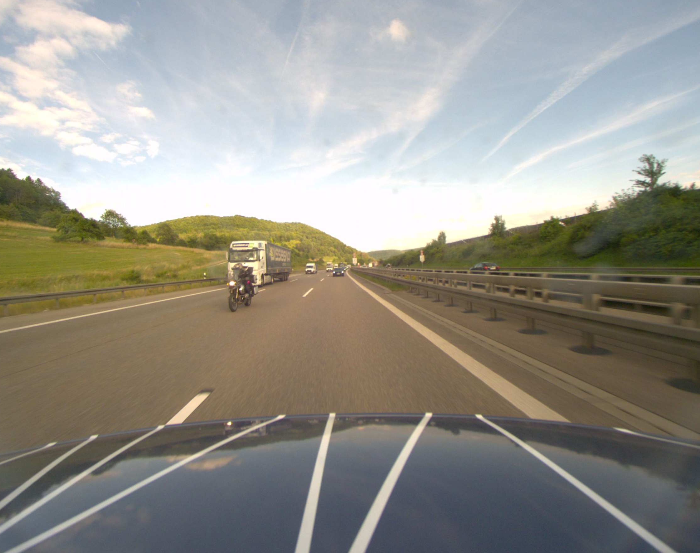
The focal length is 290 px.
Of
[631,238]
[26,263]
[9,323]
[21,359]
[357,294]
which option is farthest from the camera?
[26,263]

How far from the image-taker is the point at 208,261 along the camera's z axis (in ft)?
242

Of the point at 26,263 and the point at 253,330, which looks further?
the point at 26,263

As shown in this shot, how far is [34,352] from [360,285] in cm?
1900

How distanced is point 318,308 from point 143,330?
18.8ft

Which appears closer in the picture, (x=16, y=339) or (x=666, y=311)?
(x=666, y=311)

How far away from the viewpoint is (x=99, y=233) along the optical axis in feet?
213

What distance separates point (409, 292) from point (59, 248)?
71.9 m

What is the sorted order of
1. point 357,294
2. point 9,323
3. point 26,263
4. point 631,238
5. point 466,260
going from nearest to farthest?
point 9,323, point 357,294, point 631,238, point 26,263, point 466,260

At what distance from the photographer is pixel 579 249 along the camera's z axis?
32.5 m

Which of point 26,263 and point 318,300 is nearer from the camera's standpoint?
point 318,300

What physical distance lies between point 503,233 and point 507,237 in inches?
96.7

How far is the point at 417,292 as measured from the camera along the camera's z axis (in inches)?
551

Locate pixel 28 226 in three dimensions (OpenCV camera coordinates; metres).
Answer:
(-84.69, -12.95, 69.29)

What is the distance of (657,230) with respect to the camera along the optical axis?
2502 cm

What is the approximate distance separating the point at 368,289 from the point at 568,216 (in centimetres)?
4089

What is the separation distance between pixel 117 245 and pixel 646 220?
93.8 m

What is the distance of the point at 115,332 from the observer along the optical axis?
756 cm

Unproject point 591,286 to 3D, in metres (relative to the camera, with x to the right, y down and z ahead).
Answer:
(4.67, 0.19, 5.88)

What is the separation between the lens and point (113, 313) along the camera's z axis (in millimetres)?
11046

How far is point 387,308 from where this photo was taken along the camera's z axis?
428 inches

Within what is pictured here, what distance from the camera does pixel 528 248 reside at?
143ft

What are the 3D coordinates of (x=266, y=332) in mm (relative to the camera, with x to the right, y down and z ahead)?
(-2190, 1454, 7292)
